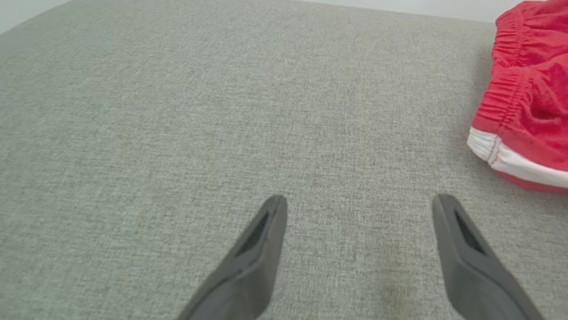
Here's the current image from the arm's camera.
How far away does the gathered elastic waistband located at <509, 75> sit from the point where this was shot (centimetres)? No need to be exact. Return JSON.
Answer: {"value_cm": 16}
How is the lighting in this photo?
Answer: The lighting is soft and fairly even, without harsh shadows.
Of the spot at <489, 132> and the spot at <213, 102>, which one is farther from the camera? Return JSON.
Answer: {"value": "spot at <213, 102>"}
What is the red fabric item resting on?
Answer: A grey, textured surface
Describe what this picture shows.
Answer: A red piece of clothing with a white stripe lies at the right edge of a mostly bare grey surface, with two dark gripper fingers in the foreground.
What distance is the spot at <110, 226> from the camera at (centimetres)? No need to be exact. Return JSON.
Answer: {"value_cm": 16}
